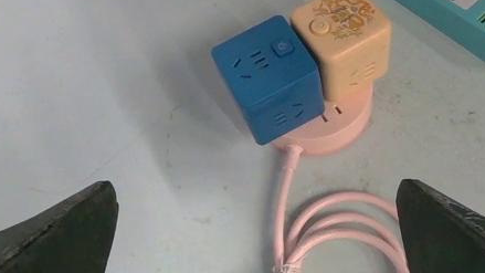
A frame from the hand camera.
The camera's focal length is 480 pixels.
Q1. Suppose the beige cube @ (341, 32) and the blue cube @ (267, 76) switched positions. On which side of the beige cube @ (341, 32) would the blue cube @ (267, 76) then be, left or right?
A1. right

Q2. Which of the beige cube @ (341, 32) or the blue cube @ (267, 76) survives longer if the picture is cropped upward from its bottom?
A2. the beige cube

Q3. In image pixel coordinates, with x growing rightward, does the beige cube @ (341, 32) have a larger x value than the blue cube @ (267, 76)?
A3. yes

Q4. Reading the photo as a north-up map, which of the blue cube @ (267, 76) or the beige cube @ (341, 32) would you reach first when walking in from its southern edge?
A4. the blue cube

